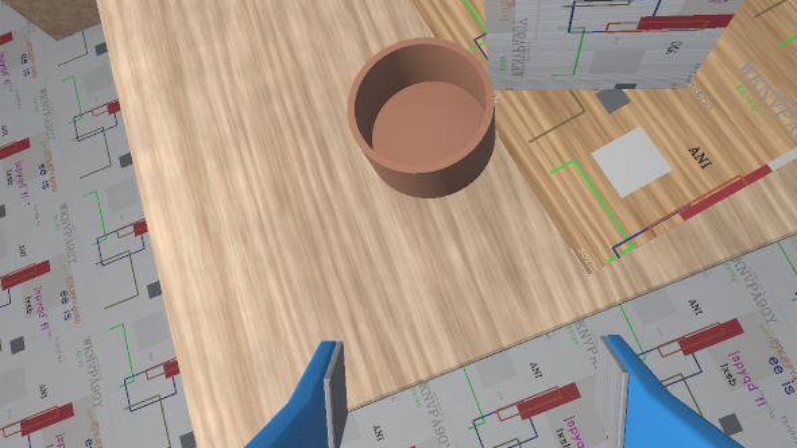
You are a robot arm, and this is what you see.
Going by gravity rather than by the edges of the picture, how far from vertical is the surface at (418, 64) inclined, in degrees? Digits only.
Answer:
0
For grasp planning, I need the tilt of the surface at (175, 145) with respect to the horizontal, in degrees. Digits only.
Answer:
0
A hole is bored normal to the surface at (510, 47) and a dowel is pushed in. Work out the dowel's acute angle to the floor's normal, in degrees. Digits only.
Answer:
90
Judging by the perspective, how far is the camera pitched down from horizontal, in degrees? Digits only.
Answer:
72
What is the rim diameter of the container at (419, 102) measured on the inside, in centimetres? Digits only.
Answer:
8.7
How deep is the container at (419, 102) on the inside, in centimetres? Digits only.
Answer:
5.1
